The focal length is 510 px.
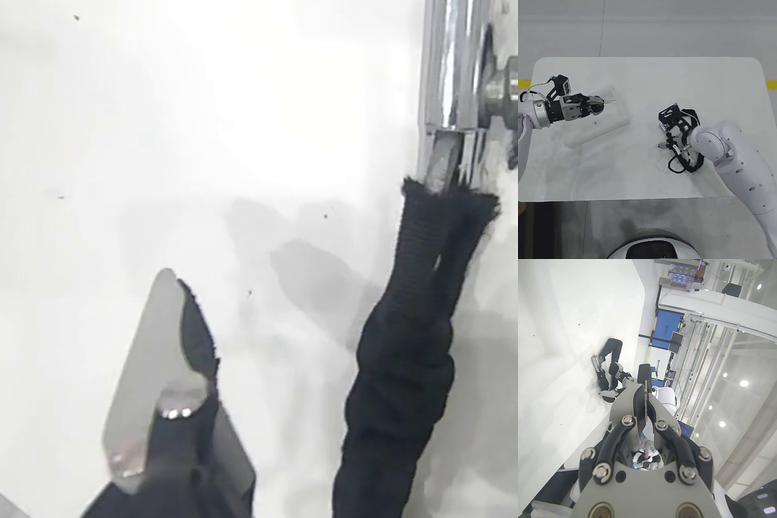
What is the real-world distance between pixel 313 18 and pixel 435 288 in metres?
0.078

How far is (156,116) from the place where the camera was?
164 mm

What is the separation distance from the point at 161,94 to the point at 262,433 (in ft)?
0.371

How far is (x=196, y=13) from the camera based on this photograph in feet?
0.488

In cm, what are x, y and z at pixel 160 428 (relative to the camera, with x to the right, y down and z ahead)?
(-1.5, 2.8, 8.8)

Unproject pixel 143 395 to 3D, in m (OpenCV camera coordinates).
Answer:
(-0.019, 0.024, 0.096)

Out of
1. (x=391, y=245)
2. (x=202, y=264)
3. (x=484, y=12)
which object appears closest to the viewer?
(x=484, y=12)

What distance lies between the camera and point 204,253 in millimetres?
169

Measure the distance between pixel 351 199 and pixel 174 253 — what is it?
2.49 inches

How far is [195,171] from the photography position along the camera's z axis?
162mm

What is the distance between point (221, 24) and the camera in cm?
14.6

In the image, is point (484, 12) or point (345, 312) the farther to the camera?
point (345, 312)

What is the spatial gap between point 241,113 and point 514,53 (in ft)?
0.250

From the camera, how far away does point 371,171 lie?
136mm

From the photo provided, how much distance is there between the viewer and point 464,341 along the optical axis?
0.136 metres

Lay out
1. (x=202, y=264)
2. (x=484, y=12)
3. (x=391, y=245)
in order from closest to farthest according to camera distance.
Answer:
(x=484, y=12) → (x=391, y=245) → (x=202, y=264)

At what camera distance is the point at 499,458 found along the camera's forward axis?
140 millimetres

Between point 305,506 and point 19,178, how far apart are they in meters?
0.150

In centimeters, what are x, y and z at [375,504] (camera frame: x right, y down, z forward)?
(3.1, 6.8, 13.6)

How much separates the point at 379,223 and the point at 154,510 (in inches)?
3.57

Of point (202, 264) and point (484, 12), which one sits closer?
point (484, 12)

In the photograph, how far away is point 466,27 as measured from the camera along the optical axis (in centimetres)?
10.1
